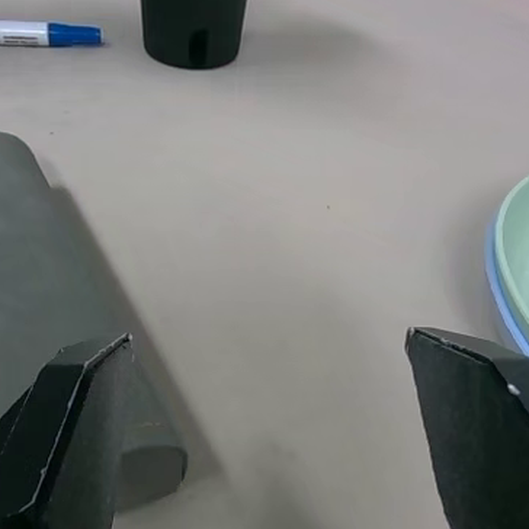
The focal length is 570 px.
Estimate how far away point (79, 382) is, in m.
0.076
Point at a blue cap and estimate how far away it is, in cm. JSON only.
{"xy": [63, 34], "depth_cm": 29.6}
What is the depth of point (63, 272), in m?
0.151
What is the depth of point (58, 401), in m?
0.072
